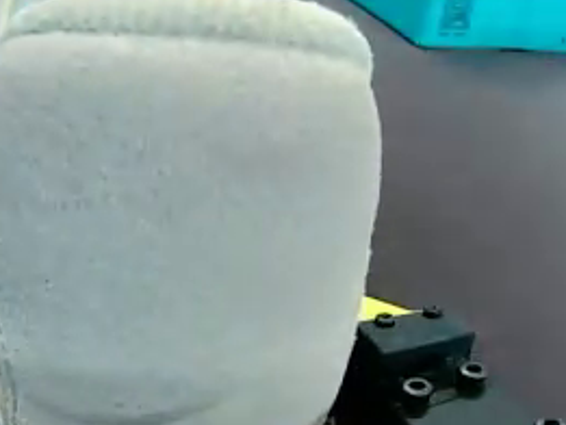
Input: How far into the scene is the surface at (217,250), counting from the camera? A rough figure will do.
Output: Somewhere near 63mm.
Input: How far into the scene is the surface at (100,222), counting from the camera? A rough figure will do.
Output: Somewhere near 58mm.
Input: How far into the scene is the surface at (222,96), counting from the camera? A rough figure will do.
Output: Somewhere near 59mm.
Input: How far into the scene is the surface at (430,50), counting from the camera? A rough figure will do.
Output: Somewhere near 386mm.
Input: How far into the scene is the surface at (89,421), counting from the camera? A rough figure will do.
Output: Somewhere near 63mm.
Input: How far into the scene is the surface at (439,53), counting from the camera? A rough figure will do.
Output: Somewhere near 385mm.
